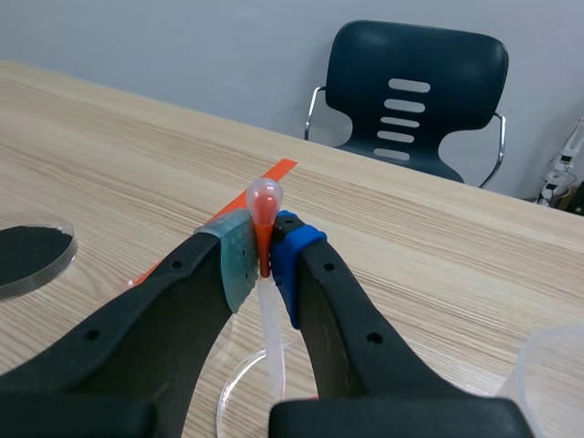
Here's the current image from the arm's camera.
[request] The point at [534, 321]: more than 370 mm from the lens or not?
[reply] no
[request] The plastic dropper at [265, 203]: more than 50 mm from the lens or not?
[reply] yes
[request] The point at [433, 156]: more than 700 mm from the lens or not?
[reply] yes
